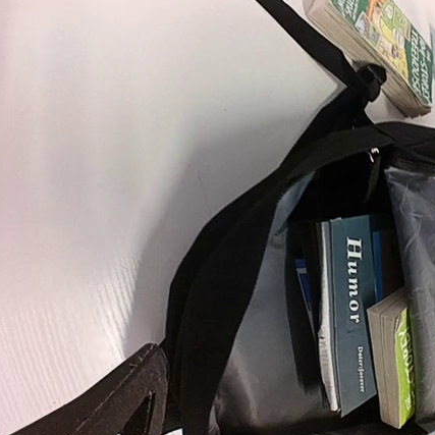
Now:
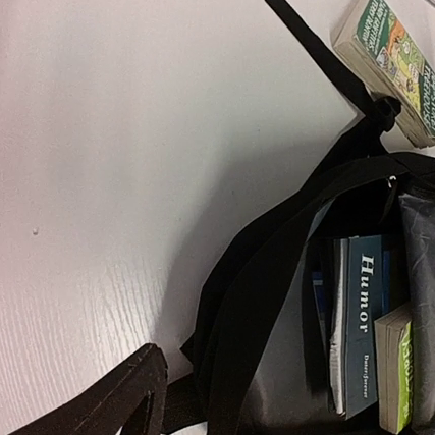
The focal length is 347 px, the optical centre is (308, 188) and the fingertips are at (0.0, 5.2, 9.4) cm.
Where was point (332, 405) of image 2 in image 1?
[326, 402]
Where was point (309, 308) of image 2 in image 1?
[295, 298]
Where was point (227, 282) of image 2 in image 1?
[193, 278]
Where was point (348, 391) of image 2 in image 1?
[342, 387]
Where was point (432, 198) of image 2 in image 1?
[421, 170]
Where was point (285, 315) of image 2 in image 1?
[266, 308]
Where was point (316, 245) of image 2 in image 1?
[297, 230]
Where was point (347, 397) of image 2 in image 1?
[342, 394]
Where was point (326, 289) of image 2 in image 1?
[312, 277]
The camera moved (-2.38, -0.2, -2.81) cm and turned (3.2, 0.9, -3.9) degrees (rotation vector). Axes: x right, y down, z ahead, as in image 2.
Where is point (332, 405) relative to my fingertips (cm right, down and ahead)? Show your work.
Match in image 1: (326, 402)
Lens distortion: too large to triangulate
Depth: about 27.9 cm
Right of the camera: about 2.3 cm
Down from the camera: about 20.2 cm
Offset = (right, down, depth) - fingertips = (2.3, 20.2, 27.9) - (0.0, 5.2, 9.4) = (2.3, 15.0, 18.5) cm
Between the fingers? no
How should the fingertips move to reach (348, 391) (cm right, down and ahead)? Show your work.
Match in image 1: (342, 387)
Lens distortion: too large to triangulate
Depth: about 27.3 cm
Right of the camera: about 3.6 cm
Down from the camera: about 18.2 cm
Offset = (right, down, depth) - fingertips = (3.6, 18.2, 27.3) - (0.0, 5.2, 9.4) = (3.6, 13.0, 17.9) cm
Between the fingers? no
